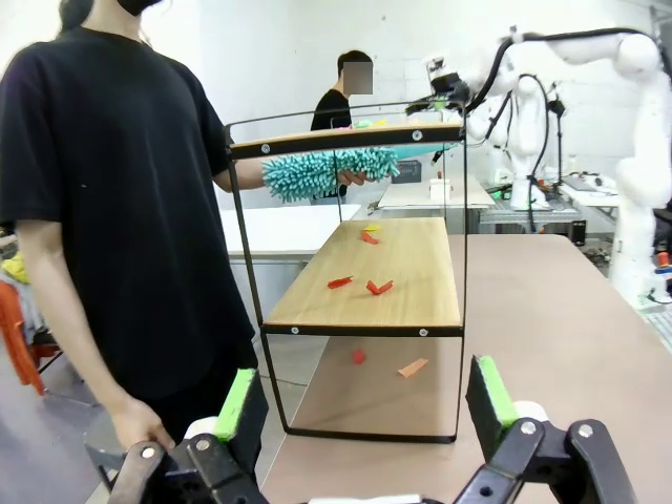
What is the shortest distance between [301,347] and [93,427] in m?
1.48

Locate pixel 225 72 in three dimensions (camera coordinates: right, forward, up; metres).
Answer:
(-0.689, 1.911, 1.139)

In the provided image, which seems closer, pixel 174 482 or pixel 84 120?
pixel 174 482

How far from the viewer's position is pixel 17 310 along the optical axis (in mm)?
1271

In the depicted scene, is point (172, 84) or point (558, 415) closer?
point (558, 415)

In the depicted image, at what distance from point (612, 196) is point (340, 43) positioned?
102.60 inches

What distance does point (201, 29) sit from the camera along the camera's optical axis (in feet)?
5.24

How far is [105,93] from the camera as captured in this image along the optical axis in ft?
1.32

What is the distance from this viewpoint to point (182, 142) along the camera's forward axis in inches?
21.43

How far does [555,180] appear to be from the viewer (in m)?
2.17

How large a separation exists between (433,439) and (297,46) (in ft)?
11.74

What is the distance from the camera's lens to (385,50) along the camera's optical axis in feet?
9.90

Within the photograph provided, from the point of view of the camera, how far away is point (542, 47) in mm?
2740

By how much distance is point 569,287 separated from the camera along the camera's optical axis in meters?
0.72

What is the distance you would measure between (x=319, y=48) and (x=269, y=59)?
0.80m

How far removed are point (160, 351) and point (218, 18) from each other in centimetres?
203.0

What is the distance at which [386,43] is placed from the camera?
9.815 ft

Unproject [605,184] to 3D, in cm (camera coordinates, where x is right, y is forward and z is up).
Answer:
(178.8, 213.4, 59.3)

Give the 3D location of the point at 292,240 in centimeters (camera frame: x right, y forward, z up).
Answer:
(-17.2, 123.3, 9.7)

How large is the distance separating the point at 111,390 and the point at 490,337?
0.58 metres

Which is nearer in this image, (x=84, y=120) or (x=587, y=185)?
(x=84, y=120)

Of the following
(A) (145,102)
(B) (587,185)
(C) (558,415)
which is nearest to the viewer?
(C) (558,415)

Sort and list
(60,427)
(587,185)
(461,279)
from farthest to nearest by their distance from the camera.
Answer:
1. (587,185)
2. (60,427)
3. (461,279)
